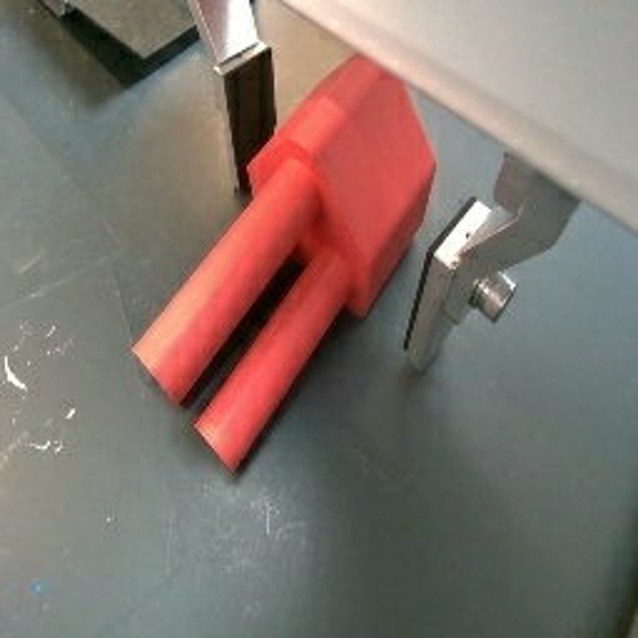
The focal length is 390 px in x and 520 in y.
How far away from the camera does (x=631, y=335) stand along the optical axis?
0.14 m

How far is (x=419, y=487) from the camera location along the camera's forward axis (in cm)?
12.0

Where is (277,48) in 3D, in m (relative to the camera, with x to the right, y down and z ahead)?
(-0.018, -0.110, 0.210)

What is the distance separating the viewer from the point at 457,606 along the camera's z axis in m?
0.11

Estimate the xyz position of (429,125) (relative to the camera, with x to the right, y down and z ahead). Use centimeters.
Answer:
(5.7, -7.0, 18.7)

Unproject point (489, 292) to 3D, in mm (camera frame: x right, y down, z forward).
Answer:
(49, -5, 107)

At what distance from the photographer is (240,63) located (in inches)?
5.90

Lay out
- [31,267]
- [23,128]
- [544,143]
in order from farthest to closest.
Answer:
1. [23,128]
2. [31,267]
3. [544,143]

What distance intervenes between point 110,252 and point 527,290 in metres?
0.16

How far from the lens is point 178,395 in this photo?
0.10 meters

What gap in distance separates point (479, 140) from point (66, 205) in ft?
0.61

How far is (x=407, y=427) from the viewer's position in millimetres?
128

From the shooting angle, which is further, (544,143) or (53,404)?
(53,404)

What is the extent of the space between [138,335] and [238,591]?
75mm

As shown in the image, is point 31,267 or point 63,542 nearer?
point 63,542

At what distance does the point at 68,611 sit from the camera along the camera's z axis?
106mm

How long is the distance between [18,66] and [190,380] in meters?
0.19

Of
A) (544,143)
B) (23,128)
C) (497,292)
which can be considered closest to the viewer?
(544,143)

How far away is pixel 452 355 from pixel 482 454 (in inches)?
1.08

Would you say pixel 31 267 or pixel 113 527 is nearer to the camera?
pixel 113 527

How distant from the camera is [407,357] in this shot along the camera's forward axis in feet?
0.45

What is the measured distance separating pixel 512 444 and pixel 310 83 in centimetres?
15.6

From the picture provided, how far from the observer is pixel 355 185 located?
11.5 centimetres
